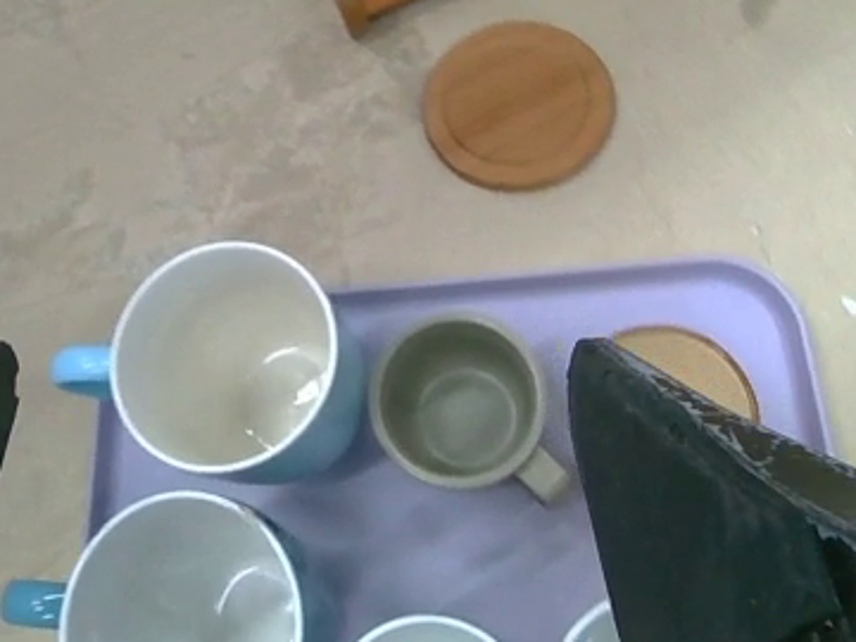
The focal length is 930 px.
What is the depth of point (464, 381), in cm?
39.2
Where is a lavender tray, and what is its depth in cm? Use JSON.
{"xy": [488, 557], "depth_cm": 37.0}
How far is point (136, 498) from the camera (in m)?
0.41
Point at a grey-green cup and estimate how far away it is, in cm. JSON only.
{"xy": [457, 388], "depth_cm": 39.2}
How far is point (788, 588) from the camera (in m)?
0.08
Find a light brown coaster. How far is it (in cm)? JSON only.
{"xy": [521, 93], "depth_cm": 44.5}
